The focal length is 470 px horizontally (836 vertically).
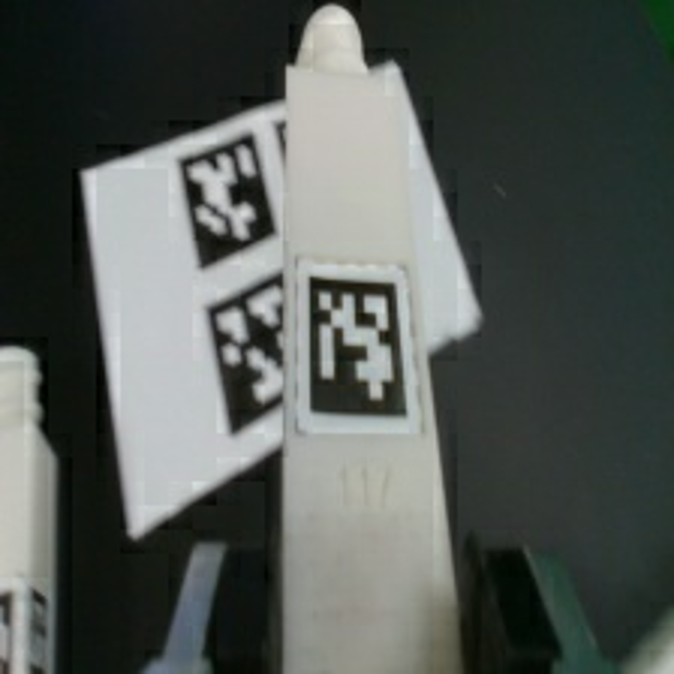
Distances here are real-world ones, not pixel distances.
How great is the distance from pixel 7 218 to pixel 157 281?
0.272 feet

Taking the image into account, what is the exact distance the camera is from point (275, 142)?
0.31 meters

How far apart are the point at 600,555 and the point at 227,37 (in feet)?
0.98

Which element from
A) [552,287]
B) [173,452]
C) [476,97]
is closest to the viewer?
[173,452]

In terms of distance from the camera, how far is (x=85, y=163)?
0.918 feet

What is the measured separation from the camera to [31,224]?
0.26 m

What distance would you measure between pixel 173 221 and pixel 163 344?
0.150 feet

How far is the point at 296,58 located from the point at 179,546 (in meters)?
0.20

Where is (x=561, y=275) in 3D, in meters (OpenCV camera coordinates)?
(0.150, -0.022, 0.326)

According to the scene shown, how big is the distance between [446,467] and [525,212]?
13.1 cm

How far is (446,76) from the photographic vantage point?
1.171 ft

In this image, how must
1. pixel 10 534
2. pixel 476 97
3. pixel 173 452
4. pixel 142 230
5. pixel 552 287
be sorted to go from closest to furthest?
pixel 10 534 → pixel 173 452 → pixel 142 230 → pixel 552 287 → pixel 476 97

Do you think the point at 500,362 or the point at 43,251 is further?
the point at 500,362

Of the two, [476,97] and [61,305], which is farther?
[476,97]

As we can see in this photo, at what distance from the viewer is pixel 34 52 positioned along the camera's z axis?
0.29 meters

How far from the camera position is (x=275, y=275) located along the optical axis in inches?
11.18

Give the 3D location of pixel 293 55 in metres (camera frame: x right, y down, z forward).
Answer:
(-0.034, -0.109, 0.333)

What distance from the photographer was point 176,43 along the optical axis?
31.6 cm

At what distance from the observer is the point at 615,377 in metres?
0.31

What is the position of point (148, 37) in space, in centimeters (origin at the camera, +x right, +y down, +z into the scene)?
(-12.7, -10.9, 31.3)

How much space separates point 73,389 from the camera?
9.67 inches

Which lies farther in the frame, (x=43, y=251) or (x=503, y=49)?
(x=503, y=49)

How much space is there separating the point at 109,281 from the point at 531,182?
28.1 centimetres
